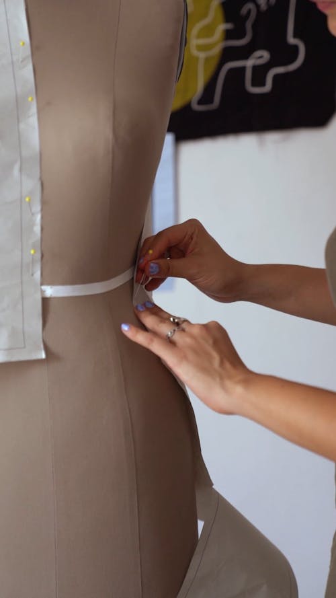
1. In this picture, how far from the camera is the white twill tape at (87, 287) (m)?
1.366 metres.
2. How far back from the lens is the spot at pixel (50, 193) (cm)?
132.9 centimetres.
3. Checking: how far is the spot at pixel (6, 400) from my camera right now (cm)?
132.9 centimetres.
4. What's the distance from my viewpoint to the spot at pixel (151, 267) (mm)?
1445 millimetres.
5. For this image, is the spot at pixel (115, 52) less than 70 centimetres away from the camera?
Nope.
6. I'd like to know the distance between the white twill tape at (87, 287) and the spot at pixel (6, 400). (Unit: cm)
18.5 centimetres.
